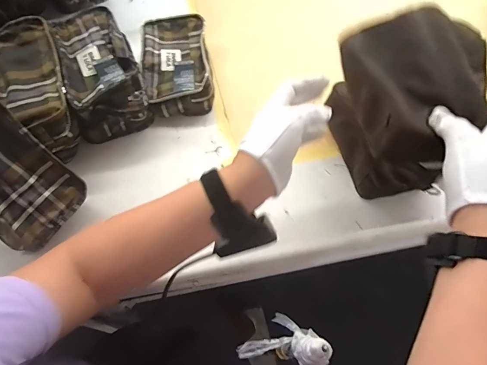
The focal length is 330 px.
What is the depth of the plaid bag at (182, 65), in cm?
60.1
